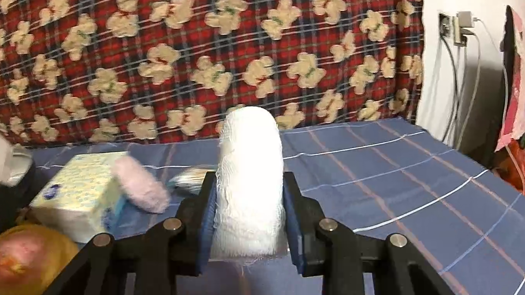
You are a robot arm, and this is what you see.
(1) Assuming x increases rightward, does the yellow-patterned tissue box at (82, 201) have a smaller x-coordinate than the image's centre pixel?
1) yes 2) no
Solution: 1) yes
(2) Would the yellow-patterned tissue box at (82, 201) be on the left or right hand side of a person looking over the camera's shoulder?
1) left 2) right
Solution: 1) left
